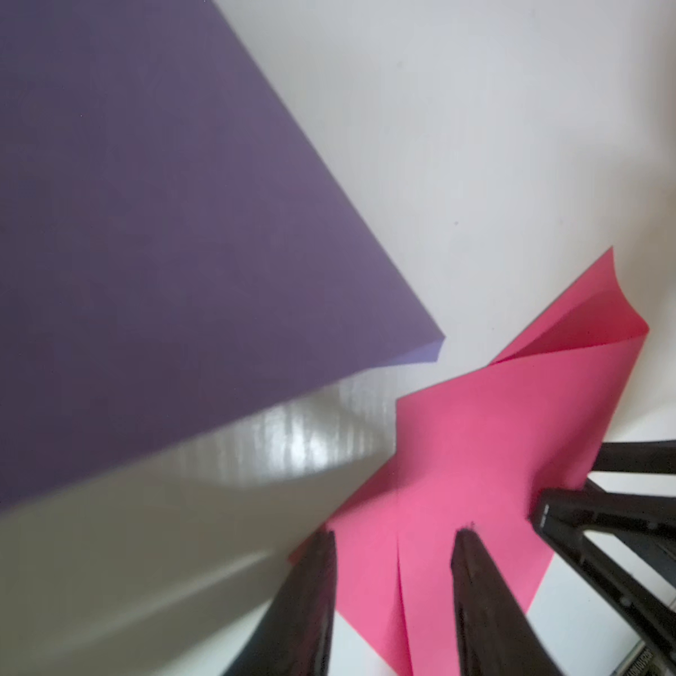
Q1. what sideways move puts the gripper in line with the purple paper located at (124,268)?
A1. That's 4.3 centimeters left.

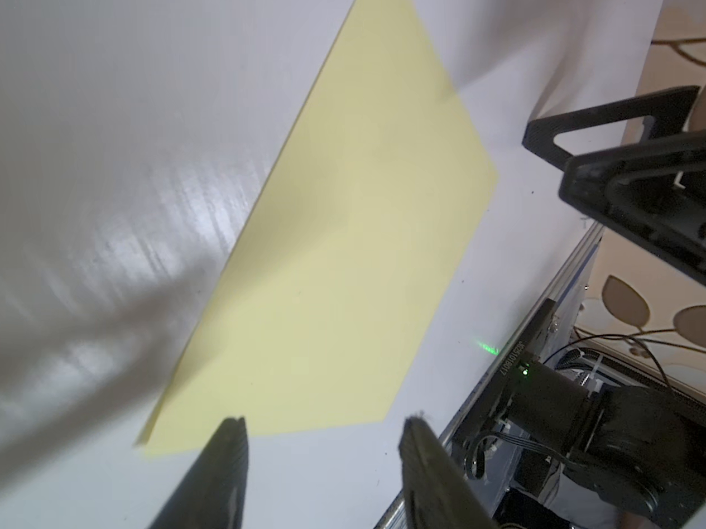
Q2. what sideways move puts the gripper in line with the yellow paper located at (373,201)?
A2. That's 1.8 centimeters right.

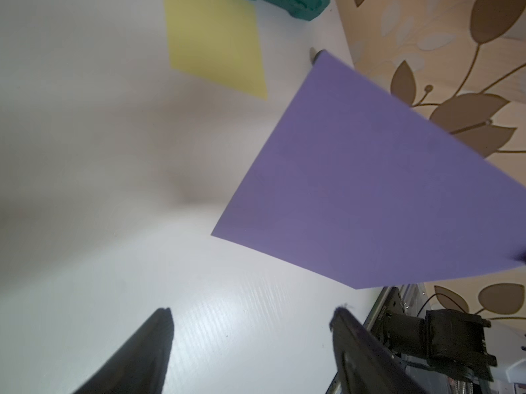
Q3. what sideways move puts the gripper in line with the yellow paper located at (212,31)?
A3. That's 5.0 centimeters left.

